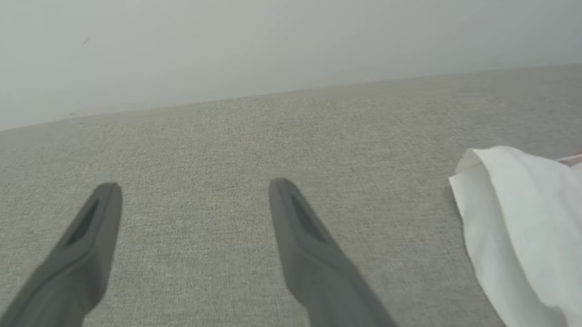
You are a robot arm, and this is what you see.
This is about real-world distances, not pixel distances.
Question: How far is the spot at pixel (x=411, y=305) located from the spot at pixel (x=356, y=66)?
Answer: It's about 43.7 centimeters.

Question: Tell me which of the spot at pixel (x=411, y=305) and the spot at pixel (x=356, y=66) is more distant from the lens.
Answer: the spot at pixel (x=356, y=66)

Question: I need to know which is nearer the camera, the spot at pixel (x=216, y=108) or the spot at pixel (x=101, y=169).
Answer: The spot at pixel (x=101, y=169), by the look of it.

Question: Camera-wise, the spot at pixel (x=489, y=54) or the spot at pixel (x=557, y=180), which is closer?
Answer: The spot at pixel (x=557, y=180), by the look of it.

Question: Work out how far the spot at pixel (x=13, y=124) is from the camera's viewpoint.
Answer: Roughly 53.7 centimeters.

